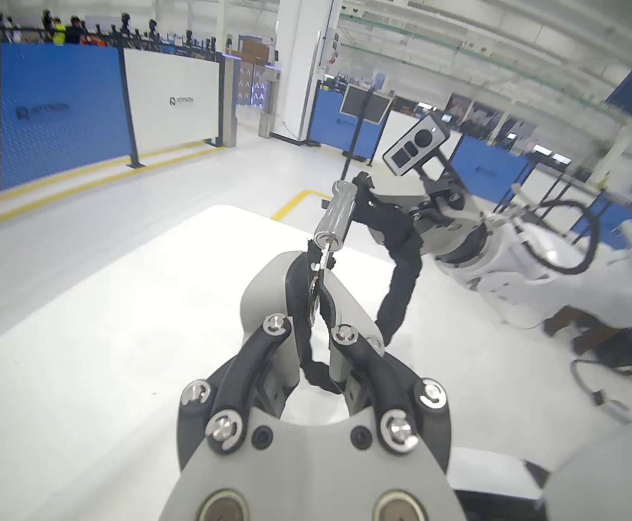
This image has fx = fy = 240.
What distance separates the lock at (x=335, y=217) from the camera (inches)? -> About 5.3 inches
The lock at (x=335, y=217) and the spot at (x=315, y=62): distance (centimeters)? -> About 443.2 centimeters
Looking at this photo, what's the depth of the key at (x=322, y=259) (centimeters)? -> About 13.2 centimeters
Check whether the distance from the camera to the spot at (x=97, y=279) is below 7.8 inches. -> No
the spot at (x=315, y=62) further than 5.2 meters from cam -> No
